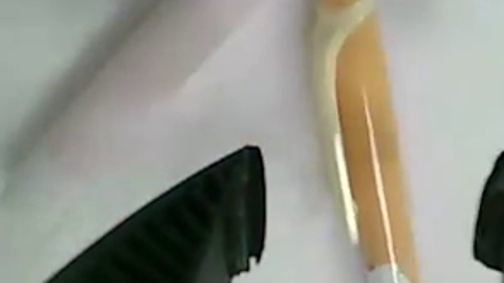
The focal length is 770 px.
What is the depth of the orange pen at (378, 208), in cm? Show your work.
Real span ≈ 1.4 cm
Edge pixels: (344, 214), (409, 203)
Span in pixels = √((409 - 344)² + (214 - 203)²) = 66 px
Distance = focal length · real span / span in pixels = 770 · 1.4 / 66 = 16.3 cm
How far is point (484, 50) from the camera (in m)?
0.154
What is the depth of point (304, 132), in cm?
15.2
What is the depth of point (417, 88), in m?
0.154
